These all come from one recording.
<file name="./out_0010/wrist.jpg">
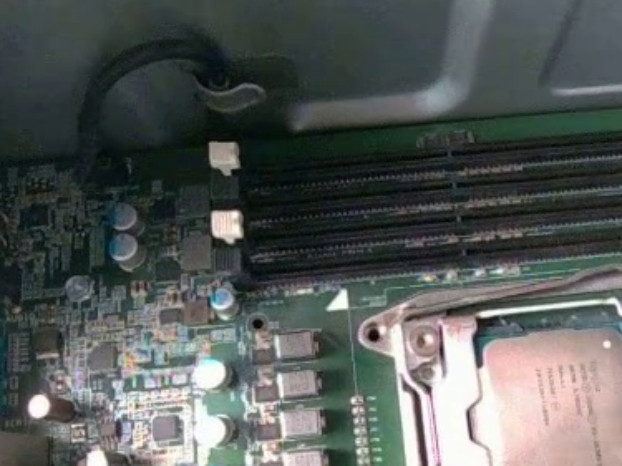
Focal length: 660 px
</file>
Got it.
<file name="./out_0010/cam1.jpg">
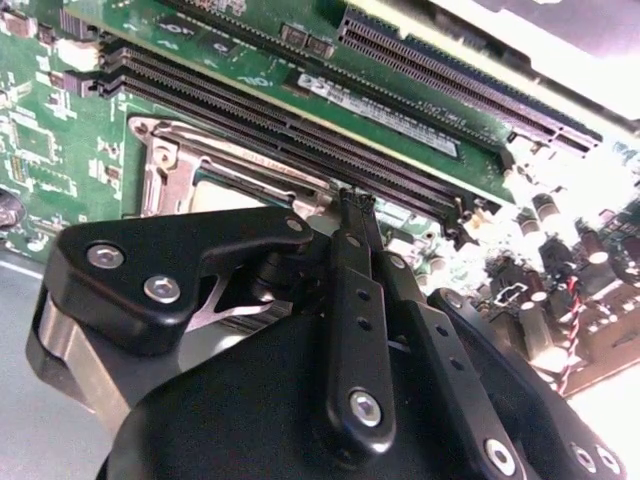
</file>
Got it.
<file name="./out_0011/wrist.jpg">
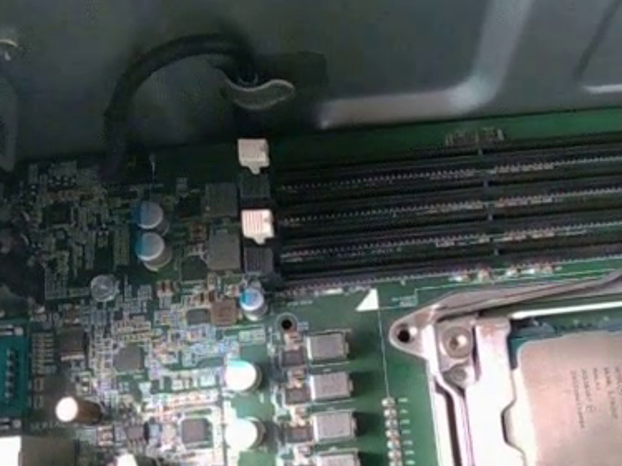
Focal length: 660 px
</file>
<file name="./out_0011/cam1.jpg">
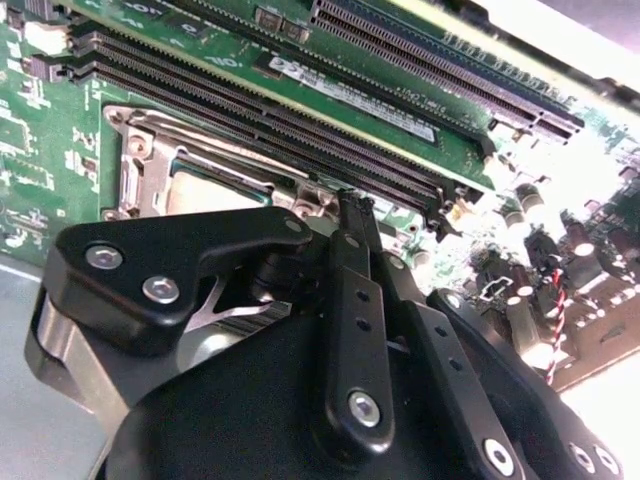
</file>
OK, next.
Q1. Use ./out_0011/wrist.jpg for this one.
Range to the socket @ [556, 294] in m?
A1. 0.176

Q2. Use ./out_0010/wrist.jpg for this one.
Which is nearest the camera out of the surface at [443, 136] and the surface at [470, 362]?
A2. surface at [470, 362]

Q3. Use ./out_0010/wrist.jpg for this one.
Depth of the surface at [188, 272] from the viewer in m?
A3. 0.192

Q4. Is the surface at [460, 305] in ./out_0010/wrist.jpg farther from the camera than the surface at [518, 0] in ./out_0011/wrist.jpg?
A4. Yep

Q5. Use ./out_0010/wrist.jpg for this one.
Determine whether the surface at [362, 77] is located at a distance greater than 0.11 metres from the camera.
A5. Yep

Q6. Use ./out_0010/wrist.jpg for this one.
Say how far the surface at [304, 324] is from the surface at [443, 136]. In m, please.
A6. 0.071

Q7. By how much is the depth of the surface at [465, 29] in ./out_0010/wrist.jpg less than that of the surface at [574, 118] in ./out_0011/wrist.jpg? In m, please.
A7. 0.027

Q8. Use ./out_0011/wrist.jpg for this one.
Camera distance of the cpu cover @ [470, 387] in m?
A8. 0.166

